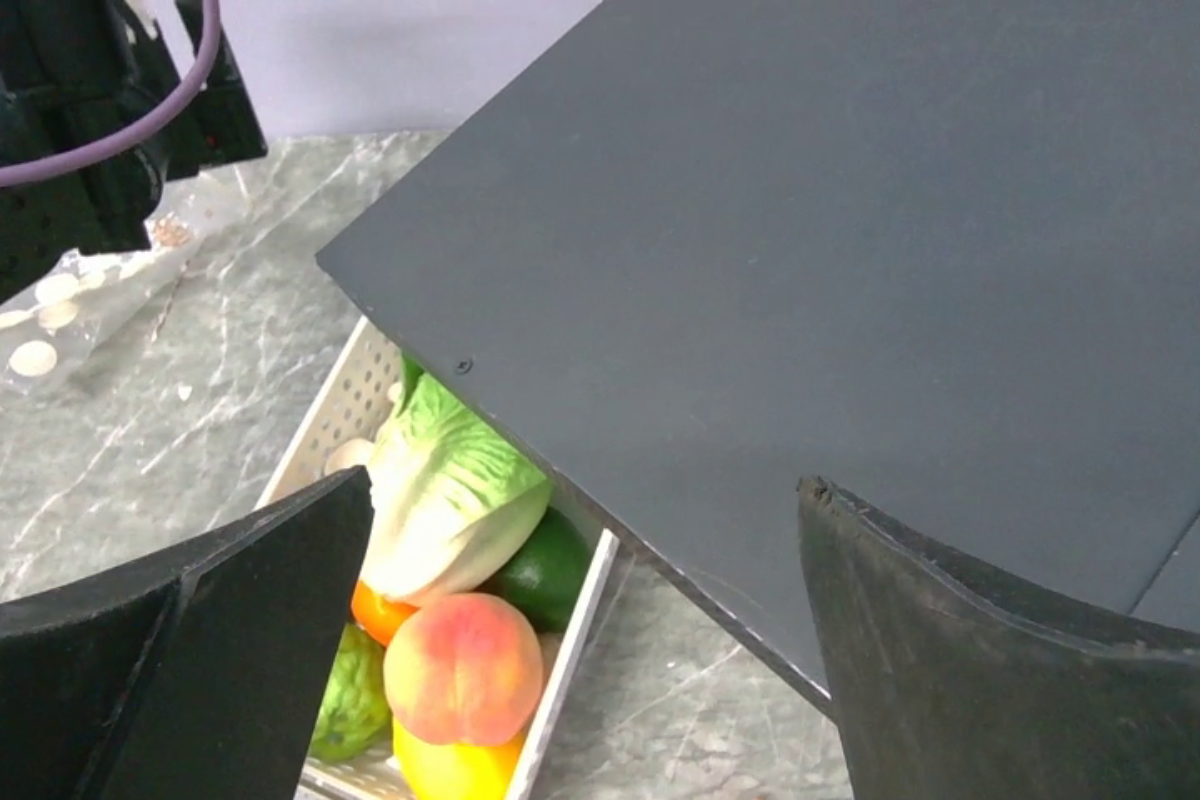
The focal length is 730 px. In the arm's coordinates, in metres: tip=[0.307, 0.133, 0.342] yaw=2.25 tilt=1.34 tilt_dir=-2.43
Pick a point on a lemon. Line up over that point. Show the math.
Lemon: pixel (459, 765)
Where the gripper would land: (605, 536)
Offset right in the picture ≈ -0.112 m
Offset up in the picture ≈ -0.055 m
Picture right, in the arm's axes = (cos(yaw), sin(yaw)) = (cos(2.25), sin(2.25)) = (-0.628, 0.778)
Picture up, in the arm's axes = (-sin(yaw), cos(yaw)) = (-0.778, -0.628)
Move = offset right * picture right + offset up * picture up = -0.112 * (-0.628, 0.778) + (-0.055) * (-0.778, -0.628) = (0.113, -0.053) m
Goal = tip + move = (0.307, 0.133) + (0.113, -0.053) = (0.420, 0.080) m
Distance to move = sqrt(0.113^2 + (-0.053)^2) = 0.125 m
Lined up before moving (within 0.02 m)? 0.125 >= 0.02, so no
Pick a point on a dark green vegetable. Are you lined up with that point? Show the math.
Dark green vegetable: pixel (355, 715)
Where the gripper would land: (605, 536)
Offset right in the picture ≈ -0.175 m
Offset up in the picture ≈ -0.030 m
Picture right, in the arm's axes = (cos(yaw), sin(yaw)) = (cos(2.25), sin(2.25)) = (-0.628, 0.778)
Picture up, in the arm's axes = (-sin(yaw), cos(yaw)) = (-0.778, -0.628)
Move = offset right * picture right + offset up * picture up = -0.175 * (-0.628, 0.778) + (-0.030) * (-0.778, -0.628) = (0.133, -0.117) m
Goal = tip + move = (0.307, 0.133) + (0.133, -0.117) = (0.440, 0.016) m
Distance to move = sqrt(0.133^2 + (-0.117)^2) = 0.177 m
Lined up (within 0.02 m)? 0.177 >= 0.02, so no
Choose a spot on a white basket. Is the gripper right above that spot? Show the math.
White basket: pixel (350, 409)
Where the gripper would land: (605, 536)
Offset right in the picture ≈ -0.207 m
Offset up in the picture ≈ 0.159 m
Picture right, in the arm's axes = (cos(yaw), sin(yaw)) = (cos(2.25), sin(2.25)) = (-0.628, 0.778)
Picture up, in the arm's axes = (-sin(yaw), cos(yaw)) = (-0.778, -0.628)
Move = offset right * picture right + offset up * picture up = -0.207 * (-0.628, 0.778) + 0.159 * (-0.778, -0.628) = (0.006, -0.261) m
Goal = tip + move = (0.307, 0.133) + (0.006, -0.261) = (0.313, -0.128) m
Distance to move = sqrt(0.006^2 + (-0.261)^2) = 0.261 m
Lined up (within 0.02 m)? 0.261 >= 0.02, so no
